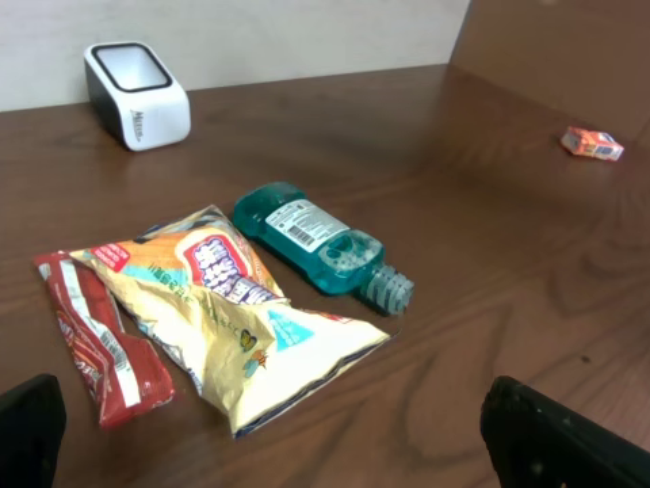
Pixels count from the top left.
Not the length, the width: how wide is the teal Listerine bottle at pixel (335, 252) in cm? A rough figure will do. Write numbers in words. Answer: Six centimetres.
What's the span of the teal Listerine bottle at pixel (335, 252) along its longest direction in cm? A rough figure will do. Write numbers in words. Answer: Seventeen centimetres.
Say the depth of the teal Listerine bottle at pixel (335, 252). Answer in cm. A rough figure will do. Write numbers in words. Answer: Thirty-seven centimetres.
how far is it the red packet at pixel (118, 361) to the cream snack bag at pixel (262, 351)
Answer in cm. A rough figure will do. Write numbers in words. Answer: Nine centimetres.
